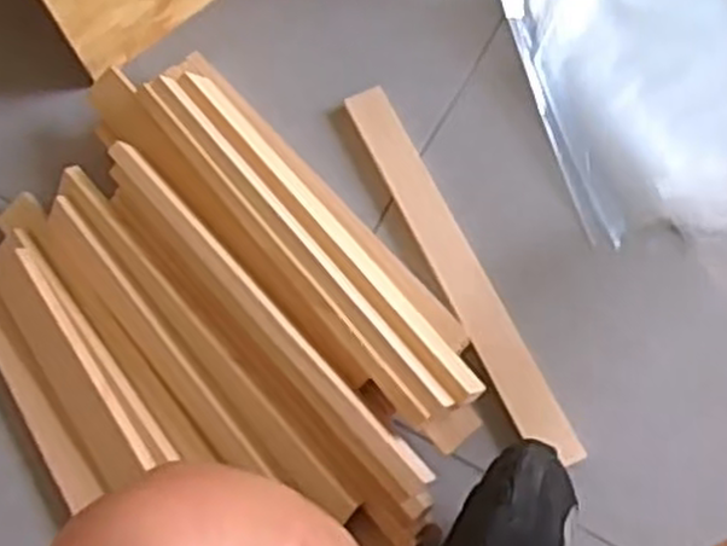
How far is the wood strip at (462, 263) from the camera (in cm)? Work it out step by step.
Edges: (359, 93), (565, 462)
Actual size ≈ 29.3 cm
Size in the image = √((565 − 359)² + (462 − 93)²) = 423 px
Focal length ≈ 890 px
Depth = focal length × actual size ÷ size in the image = 890 × 29.3 ÷ 423 = 61.6 cm
